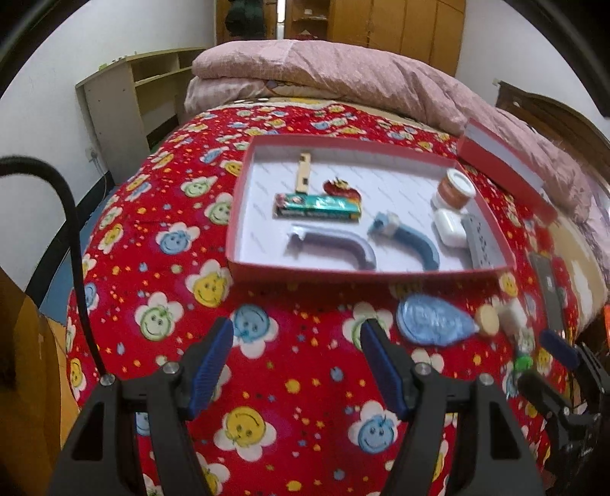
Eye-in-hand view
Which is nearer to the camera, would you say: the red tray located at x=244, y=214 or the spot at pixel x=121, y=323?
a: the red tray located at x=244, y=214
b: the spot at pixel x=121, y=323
b

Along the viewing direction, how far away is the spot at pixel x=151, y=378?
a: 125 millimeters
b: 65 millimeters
b

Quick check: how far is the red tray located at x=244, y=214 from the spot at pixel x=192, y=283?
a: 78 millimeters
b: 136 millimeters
a

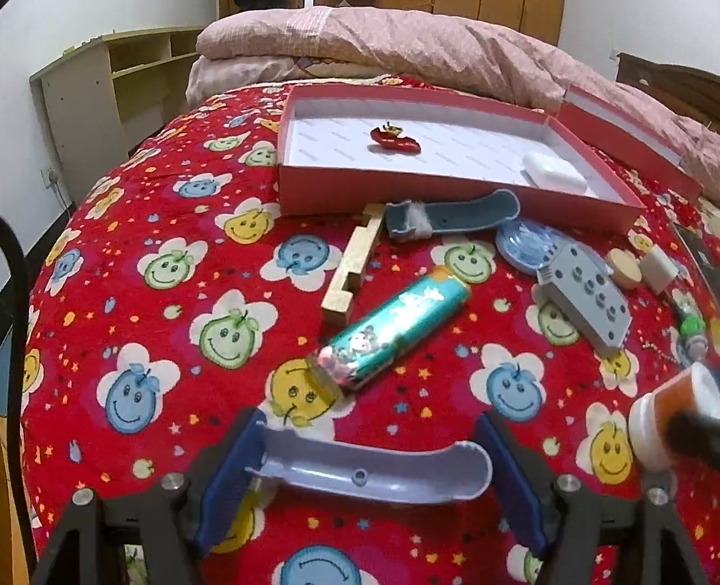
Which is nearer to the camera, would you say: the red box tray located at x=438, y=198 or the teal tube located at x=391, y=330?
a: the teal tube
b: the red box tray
a

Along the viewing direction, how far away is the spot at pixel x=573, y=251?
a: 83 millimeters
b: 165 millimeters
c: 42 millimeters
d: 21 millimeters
b

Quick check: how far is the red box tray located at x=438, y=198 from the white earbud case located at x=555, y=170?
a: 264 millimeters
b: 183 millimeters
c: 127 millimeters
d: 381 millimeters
c

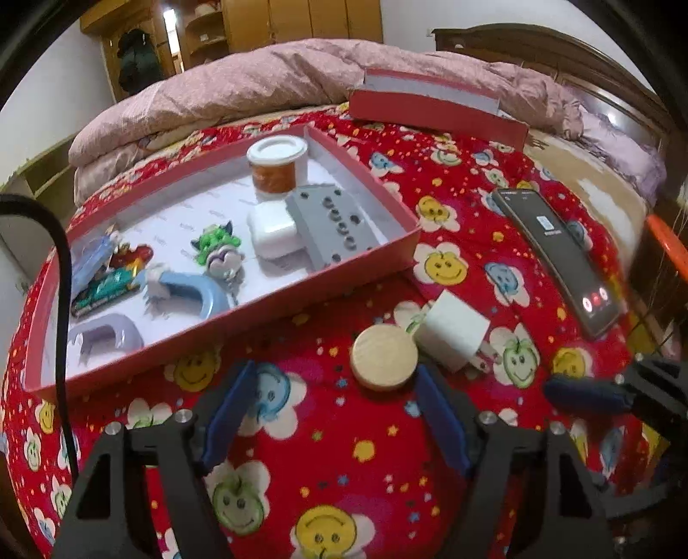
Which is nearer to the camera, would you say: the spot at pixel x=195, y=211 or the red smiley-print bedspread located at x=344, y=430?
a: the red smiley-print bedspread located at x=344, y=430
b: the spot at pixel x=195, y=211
a

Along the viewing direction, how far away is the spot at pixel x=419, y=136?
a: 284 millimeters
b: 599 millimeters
a

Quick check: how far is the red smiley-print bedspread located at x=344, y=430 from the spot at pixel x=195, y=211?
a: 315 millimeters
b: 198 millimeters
b

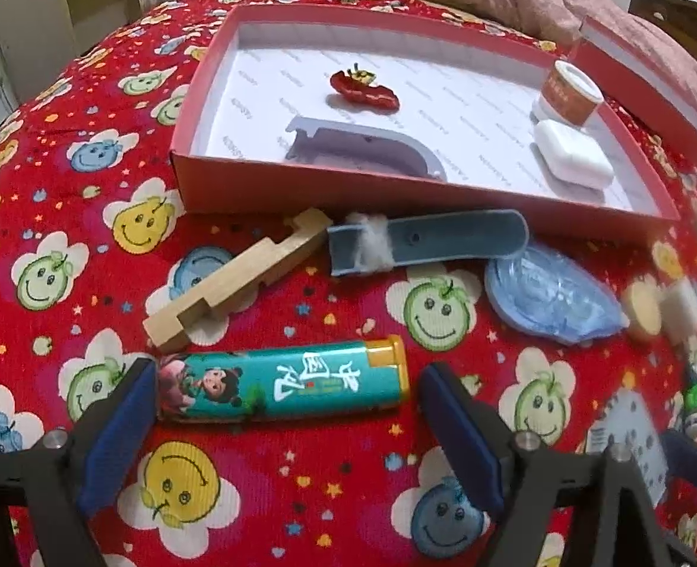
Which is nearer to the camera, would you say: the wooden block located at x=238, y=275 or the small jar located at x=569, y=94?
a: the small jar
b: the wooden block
b

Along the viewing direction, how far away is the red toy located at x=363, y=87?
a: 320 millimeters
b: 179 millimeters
b

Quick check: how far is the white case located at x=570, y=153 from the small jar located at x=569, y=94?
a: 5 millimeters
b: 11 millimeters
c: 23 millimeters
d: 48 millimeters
d

